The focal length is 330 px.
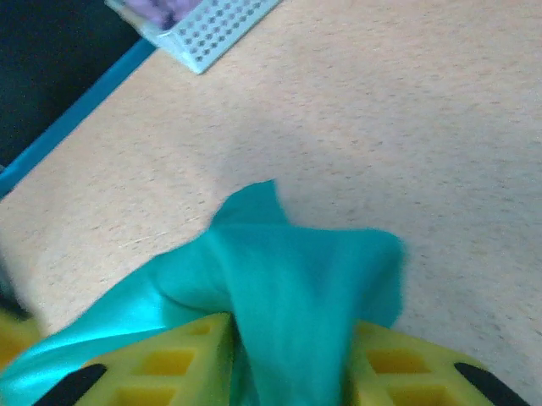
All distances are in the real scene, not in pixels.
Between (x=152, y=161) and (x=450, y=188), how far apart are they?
368 millimetres

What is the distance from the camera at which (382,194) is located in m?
0.334

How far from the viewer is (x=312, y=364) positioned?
0.230 ft

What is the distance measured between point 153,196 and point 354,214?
10.10 inches

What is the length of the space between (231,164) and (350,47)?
21.8cm

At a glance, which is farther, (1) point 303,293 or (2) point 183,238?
(2) point 183,238

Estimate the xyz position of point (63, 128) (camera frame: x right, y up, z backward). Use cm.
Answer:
(-36.7, 13.6, -57.5)

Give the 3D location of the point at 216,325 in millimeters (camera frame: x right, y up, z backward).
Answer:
(-14, -29, -81)

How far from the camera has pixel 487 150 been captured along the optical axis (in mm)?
319

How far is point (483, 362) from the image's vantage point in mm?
253

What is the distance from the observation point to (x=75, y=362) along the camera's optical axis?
9.6 cm

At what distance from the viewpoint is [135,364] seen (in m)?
0.066

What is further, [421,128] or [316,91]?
[316,91]

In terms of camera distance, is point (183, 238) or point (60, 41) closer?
point (183, 238)

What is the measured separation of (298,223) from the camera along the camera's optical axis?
0.350 metres

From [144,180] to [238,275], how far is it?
0.398 meters

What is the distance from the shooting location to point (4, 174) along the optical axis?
1.914 feet

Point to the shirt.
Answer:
(296,262)
